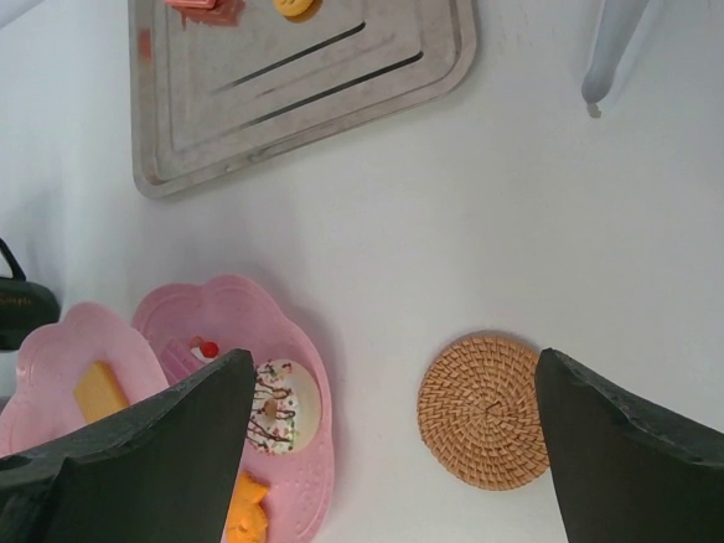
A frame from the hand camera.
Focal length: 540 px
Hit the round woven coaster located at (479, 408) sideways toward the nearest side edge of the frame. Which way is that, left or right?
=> right
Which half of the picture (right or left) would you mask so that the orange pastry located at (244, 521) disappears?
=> left
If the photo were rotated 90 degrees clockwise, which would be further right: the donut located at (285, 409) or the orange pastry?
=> the donut
